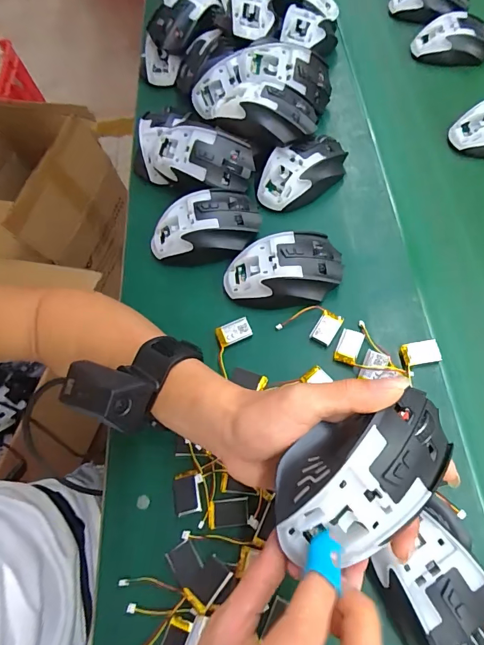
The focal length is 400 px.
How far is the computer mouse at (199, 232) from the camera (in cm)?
42.2
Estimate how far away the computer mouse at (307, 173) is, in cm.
45.3
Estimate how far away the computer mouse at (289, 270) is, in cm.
39.6
